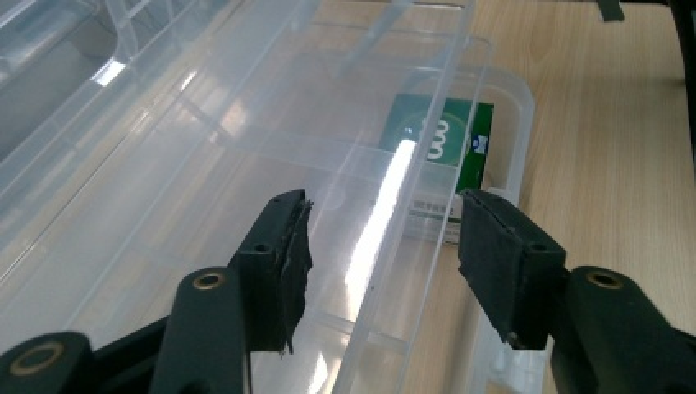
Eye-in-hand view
* **camera range to the point at (532, 178):** 31.1 centimeters
* **the point at (494, 89) camera distance:** 25.3 centimeters
* **the point at (585, 306) vs the point at (588, 81) nearer:** the point at (585, 306)
* **the point at (606, 66) depth value:** 36.2 centimeters
